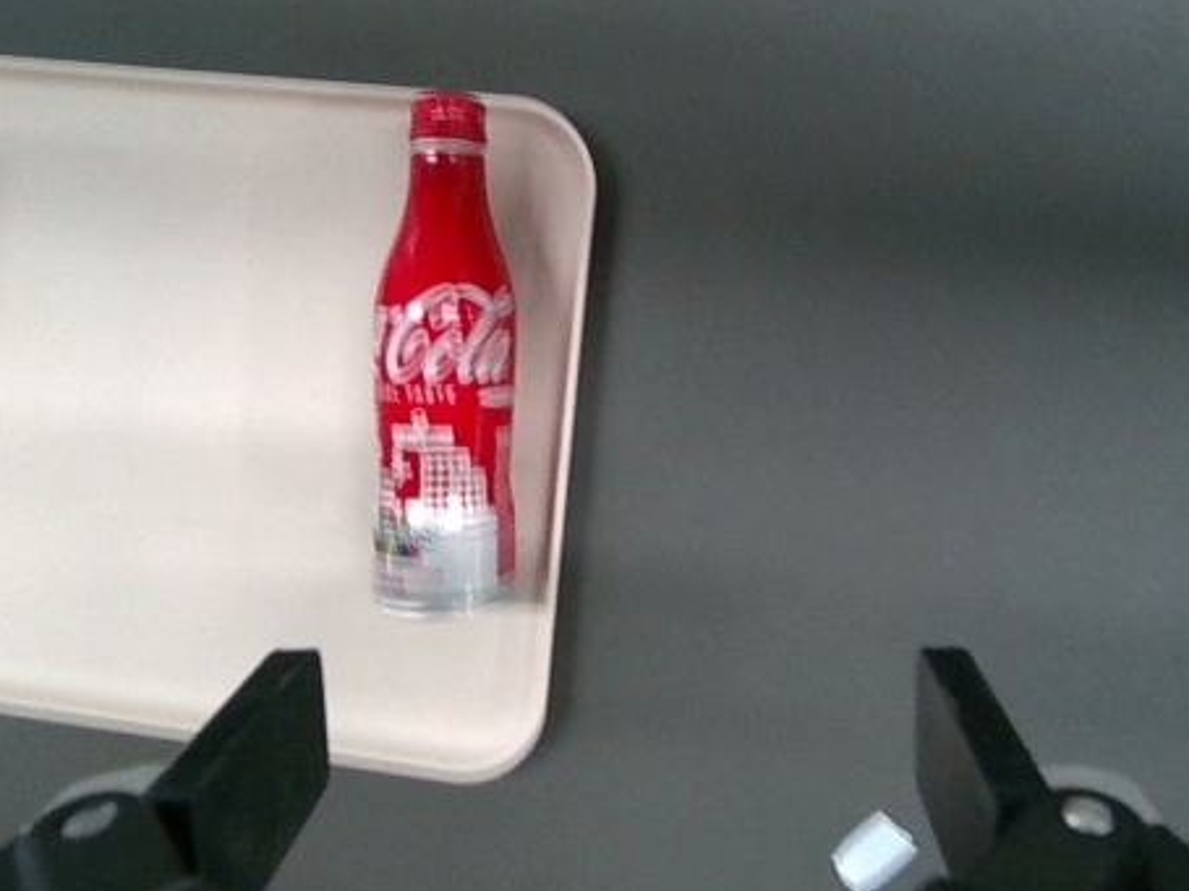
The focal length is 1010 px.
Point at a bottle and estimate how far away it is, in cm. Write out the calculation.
Pixel: (442, 557)
Opposite edges: (445, 92), (445, 610)
Size in the image = 610 − 92 = 518 px
True size ≈ 18.9 cm
Depth = focal length × true size / size in the image = 1010 × 18.9 / 518 = 36.9 cm
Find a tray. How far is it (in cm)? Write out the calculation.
Pixel: (100, 427)
Opposite edges: (161, 733), (213, 77)
Size in the image = √((213 − 161)² + (733 − 77)²) = 658 px
True size ≈ 27.1 cm
Depth = focal length × true size / size in the image = 1010 × 27.1 / 658 = 41.6 cm
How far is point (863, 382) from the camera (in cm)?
39.3
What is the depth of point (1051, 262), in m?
0.388
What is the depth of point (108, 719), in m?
0.411
